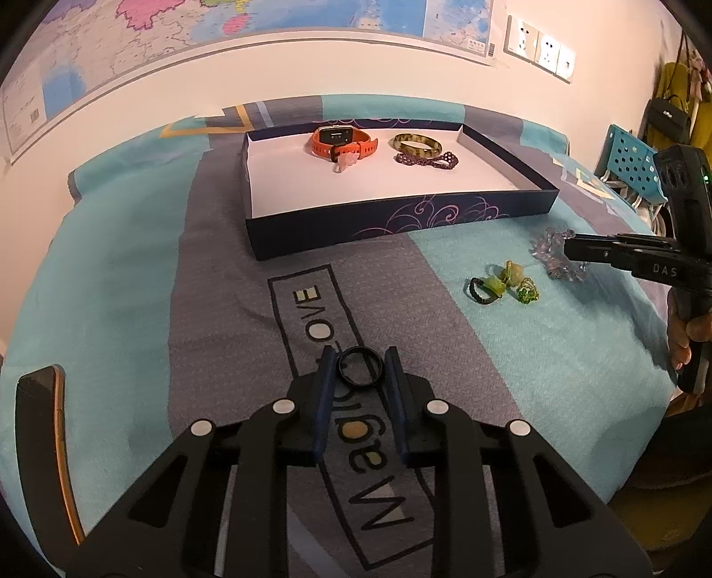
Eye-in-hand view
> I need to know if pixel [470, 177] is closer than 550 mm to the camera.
Yes
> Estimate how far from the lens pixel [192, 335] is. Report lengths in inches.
5.1 in
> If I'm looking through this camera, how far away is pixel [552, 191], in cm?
21.5 cm
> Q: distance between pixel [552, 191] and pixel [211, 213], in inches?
12.7 in
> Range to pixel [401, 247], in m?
0.184 m
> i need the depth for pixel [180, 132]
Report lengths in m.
0.279 m
